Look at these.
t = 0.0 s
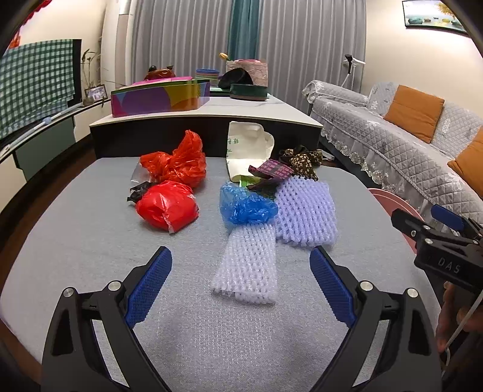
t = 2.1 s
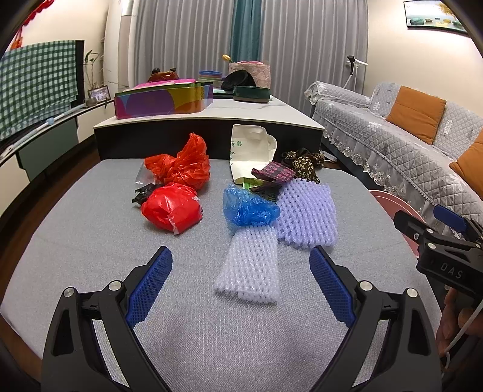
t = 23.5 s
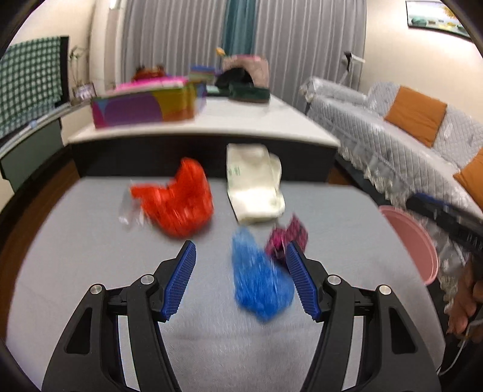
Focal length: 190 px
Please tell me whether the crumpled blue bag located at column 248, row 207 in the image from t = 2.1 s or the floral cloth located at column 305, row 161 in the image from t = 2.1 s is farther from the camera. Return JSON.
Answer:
{"result": "floral cloth"}
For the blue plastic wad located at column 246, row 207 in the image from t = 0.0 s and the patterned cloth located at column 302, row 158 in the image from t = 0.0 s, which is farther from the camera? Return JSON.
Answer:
{"result": "patterned cloth"}
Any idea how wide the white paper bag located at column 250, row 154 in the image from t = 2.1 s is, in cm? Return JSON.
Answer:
{"result_cm": 9.2}
